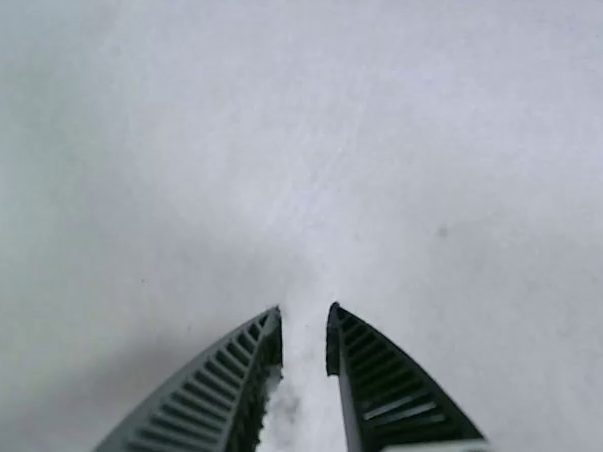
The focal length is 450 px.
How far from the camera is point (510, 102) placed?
206 millimetres

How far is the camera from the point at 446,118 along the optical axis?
0.198 metres

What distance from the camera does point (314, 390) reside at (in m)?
0.152

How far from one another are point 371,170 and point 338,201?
0.020 meters

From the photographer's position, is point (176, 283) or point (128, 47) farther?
point (128, 47)

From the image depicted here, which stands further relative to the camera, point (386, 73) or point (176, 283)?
point (386, 73)

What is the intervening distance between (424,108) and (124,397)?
0.161 meters

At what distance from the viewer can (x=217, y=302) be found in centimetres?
15.6

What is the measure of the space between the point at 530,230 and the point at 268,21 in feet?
0.468

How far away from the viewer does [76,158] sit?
0.547 feet

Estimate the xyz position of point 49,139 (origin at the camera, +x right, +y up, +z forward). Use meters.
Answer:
(-0.092, 0.032, 0.168)

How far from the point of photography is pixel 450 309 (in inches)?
6.64

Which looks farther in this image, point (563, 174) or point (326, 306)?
point (563, 174)

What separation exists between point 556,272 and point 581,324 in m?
0.022

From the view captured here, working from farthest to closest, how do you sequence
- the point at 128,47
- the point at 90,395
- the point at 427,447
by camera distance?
the point at 128,47 > the point at 90,395 > the point at 427,447

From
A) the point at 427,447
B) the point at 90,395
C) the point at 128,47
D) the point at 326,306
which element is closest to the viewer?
the point at 427,447

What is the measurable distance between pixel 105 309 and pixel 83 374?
0.021m

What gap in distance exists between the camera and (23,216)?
157mm

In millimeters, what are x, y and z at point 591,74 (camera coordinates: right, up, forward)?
(140, 73, 219)

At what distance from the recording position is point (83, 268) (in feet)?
0.504

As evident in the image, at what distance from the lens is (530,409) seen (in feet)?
0.526

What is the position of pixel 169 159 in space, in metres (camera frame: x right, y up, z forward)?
(-0.050, 0.025, 0.172)

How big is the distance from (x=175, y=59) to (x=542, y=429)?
0.647ft
